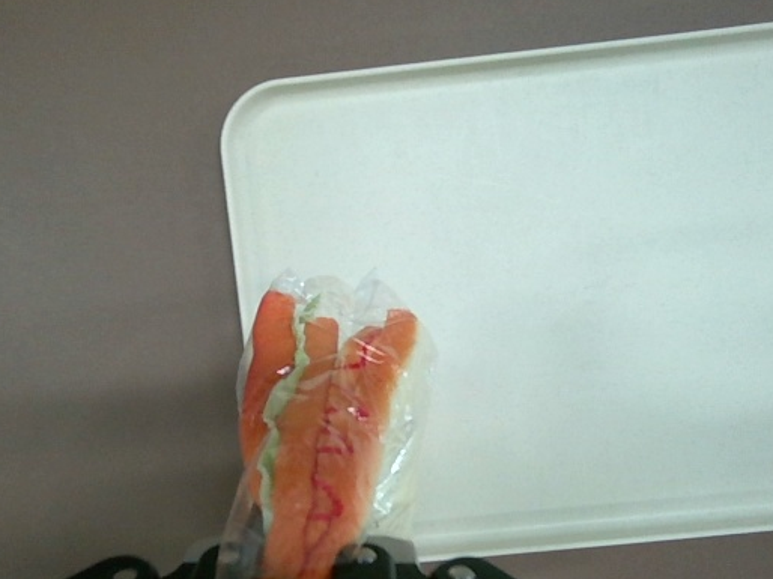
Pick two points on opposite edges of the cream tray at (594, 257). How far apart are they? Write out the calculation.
Actual size ≈ 27.2 cm
Edges: (524, 53), (569, 548)
Size in the image = √((569 - 524)² + (548 - 53)²) = 497 px
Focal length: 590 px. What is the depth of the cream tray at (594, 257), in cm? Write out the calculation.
Distance from the camera = focal length × actual size / size in the image = 590 × 27.2 / 497 = 32.3 cm
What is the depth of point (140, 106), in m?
0.318
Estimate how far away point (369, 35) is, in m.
0.311
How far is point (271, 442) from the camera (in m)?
0.142
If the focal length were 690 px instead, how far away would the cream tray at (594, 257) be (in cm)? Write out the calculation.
Distance from the camera = focal length × actual size / size in the image = 690 × 27.2 / 497 = 37.8 cm
